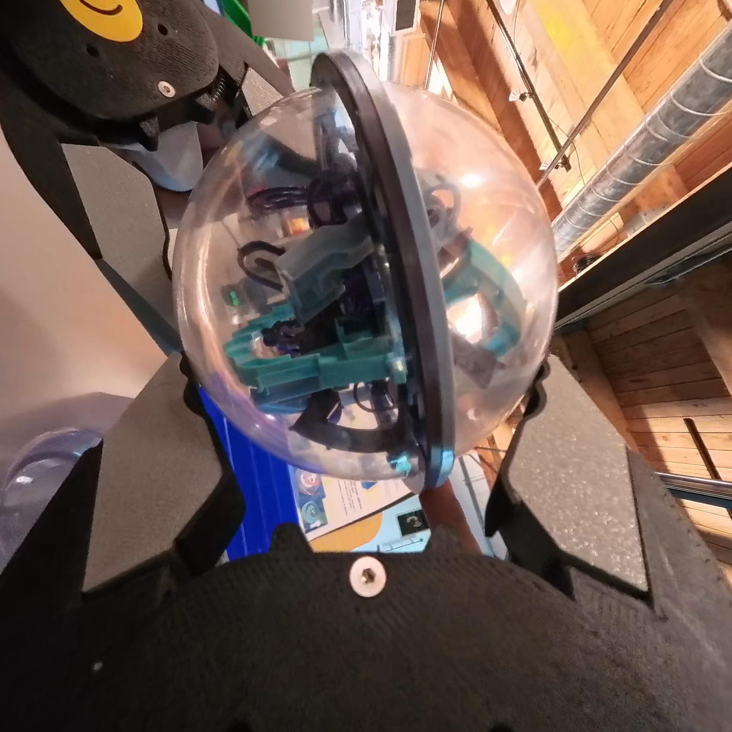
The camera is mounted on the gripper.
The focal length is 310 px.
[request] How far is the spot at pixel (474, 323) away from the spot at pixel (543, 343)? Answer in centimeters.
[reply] 3.0 cm.
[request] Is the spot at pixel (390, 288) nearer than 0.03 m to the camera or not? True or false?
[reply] False.
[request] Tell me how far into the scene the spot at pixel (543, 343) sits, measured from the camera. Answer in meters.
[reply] 0.099 m.
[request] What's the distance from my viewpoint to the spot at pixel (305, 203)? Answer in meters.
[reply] 0.090 m.
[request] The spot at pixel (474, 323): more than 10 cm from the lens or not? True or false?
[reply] False.
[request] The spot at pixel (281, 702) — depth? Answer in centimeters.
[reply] 3.8 cm.
